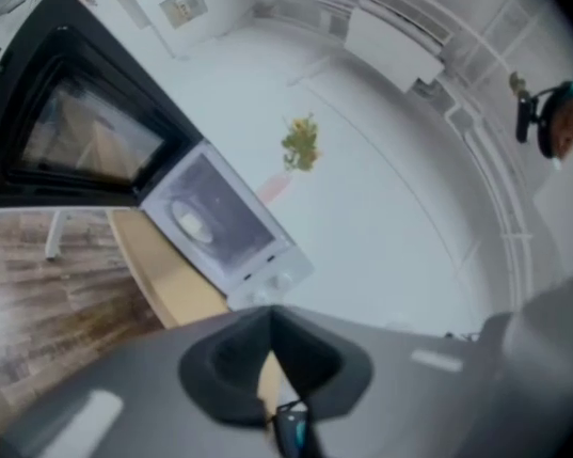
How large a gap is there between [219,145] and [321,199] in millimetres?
1033

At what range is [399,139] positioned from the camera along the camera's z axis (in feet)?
4.384

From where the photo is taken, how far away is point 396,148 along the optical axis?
1.329m

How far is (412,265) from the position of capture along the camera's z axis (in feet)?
4.272

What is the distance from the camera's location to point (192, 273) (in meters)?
0.358

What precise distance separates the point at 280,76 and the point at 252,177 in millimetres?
1234

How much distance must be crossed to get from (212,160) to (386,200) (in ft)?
4.721

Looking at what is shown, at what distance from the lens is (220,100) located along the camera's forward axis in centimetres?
131.2

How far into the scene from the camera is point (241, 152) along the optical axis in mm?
1290

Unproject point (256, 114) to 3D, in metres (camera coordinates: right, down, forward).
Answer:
(-0.260, -1.083, 1.309)

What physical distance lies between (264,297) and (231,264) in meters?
0.126

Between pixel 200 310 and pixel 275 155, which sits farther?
pixel 275 155

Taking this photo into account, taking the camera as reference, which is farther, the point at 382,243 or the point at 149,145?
the point at 382,243

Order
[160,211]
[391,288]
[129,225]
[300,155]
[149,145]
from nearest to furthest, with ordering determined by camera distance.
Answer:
[149,145]
[129,225]
[160,211]
[300,155]
[391,288]

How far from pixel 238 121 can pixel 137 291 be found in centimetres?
163.8

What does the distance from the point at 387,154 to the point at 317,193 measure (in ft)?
2.681

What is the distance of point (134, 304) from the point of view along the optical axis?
0.686m

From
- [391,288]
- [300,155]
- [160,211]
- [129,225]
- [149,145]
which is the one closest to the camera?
[149,145]

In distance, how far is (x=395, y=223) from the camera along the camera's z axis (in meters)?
1.303

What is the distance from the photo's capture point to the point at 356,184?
1.295m

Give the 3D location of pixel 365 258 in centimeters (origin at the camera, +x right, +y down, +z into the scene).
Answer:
(65.7, 24.7, 127.8)

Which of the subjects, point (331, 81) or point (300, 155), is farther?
point (331, 81)

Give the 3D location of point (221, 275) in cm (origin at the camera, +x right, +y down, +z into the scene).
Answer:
(-16.6, 12.3, 38.5)
